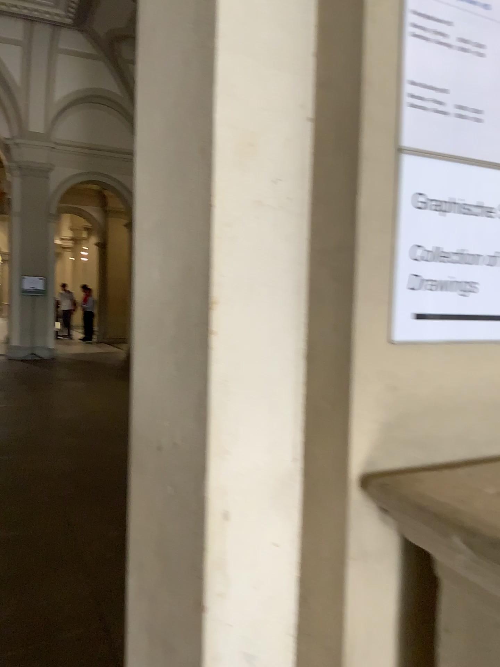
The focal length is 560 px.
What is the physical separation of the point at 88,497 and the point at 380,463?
309cm

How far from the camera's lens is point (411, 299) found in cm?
91

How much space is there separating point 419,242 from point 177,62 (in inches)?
20.8

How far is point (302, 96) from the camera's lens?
96 cm

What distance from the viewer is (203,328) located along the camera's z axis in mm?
951

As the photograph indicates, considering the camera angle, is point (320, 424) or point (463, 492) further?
point (320, 424)

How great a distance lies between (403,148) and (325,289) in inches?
9.9

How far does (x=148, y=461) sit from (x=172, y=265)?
0.41 meters

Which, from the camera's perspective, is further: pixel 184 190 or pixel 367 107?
pixel 184 190

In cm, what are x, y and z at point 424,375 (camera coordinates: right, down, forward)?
(29, 8, 91)

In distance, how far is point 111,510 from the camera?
3342 mm

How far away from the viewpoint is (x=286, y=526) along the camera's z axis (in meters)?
0.97

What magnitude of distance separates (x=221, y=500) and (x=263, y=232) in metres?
0.47

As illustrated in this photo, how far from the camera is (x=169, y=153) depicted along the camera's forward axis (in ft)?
3.94

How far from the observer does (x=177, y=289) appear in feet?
3.41

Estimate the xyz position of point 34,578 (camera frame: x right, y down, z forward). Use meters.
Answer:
(-0.99, 1.16, 2.55)

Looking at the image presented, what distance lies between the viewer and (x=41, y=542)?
2.92 metres

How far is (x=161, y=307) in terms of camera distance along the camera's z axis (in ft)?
3.71

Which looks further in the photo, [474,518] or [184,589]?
[184,589]

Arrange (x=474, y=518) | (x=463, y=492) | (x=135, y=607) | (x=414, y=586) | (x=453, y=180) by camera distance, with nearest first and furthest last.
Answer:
(x=474, y=518), (x=463, y=492), (x=414, y=586), (x=453, y=180), (x=135, y=607)

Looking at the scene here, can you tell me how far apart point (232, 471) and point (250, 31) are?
739 millimetres

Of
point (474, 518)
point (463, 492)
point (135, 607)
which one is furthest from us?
point (135, 607)

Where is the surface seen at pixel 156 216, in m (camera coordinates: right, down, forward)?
(-0.20, -0.23, 1.17)
